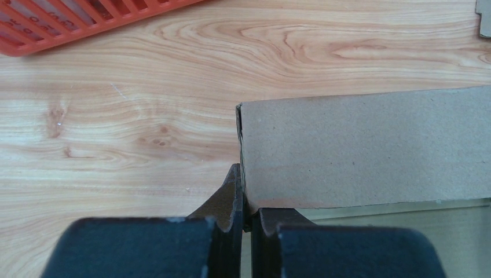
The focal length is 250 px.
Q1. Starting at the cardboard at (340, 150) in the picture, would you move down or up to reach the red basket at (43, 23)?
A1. up

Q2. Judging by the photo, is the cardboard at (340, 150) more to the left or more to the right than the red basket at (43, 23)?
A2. right

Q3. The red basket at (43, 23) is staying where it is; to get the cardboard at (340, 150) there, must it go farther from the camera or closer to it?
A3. farther

